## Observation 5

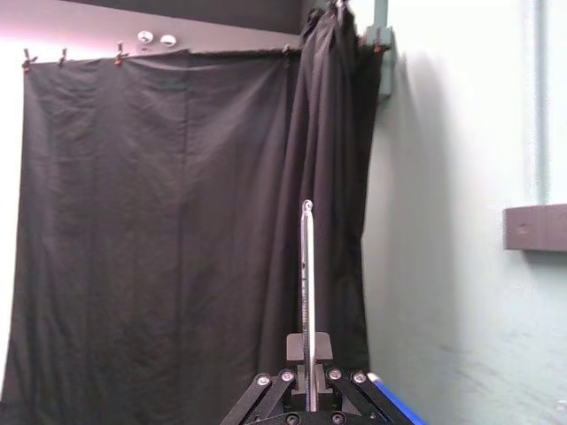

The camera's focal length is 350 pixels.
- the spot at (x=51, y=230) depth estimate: 1.4 metres
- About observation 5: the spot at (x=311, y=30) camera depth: 1.2 metres
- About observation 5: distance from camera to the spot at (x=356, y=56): 1.2 metres
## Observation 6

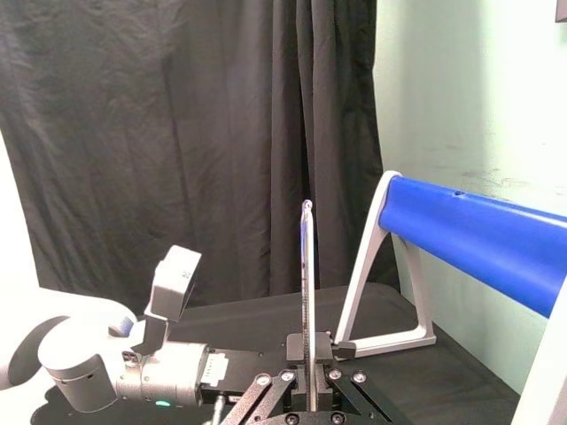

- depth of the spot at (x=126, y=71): 1.2 metres
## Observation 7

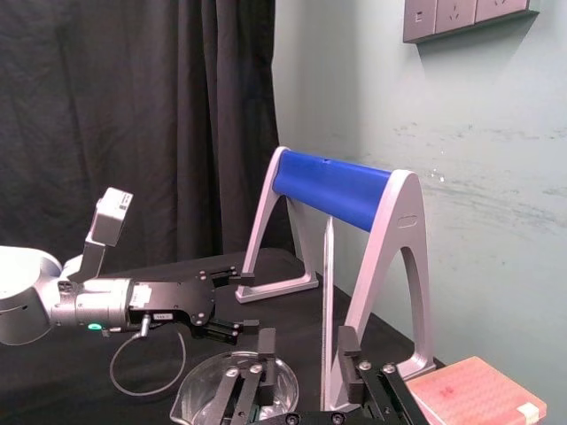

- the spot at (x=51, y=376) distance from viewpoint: 0.5 metres
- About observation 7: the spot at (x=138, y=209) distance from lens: 1.2 metres
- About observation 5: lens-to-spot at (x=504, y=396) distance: 0.7 metres
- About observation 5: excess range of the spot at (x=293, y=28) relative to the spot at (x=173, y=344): 1.0 metres
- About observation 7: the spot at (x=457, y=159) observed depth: 0.7 metres
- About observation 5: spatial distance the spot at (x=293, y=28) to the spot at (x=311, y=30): 1.1 metres
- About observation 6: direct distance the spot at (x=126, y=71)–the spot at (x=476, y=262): 1.2 metres
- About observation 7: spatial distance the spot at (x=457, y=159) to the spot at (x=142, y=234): 1.0 metres
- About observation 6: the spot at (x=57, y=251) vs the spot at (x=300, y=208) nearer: the spot at (x=300, y=208)
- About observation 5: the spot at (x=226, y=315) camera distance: 1.2 metres
